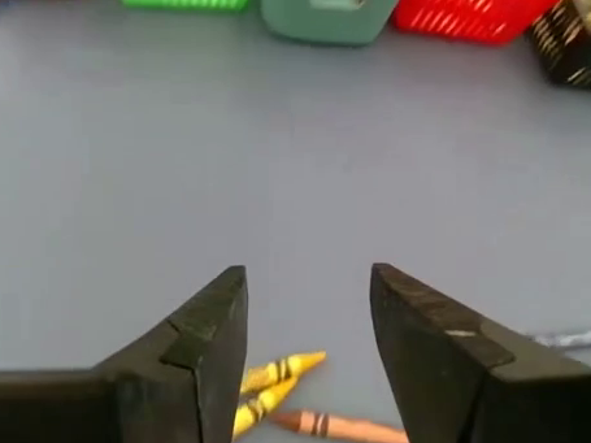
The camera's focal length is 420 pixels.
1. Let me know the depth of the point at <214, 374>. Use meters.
0.07 m
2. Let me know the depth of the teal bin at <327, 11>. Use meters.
0.28 m
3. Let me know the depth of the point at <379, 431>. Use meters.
0.18 m
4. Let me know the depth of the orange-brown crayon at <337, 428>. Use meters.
0.18 m
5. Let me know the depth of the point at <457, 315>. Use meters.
0.08 m
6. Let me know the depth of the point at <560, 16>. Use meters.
0.31 m
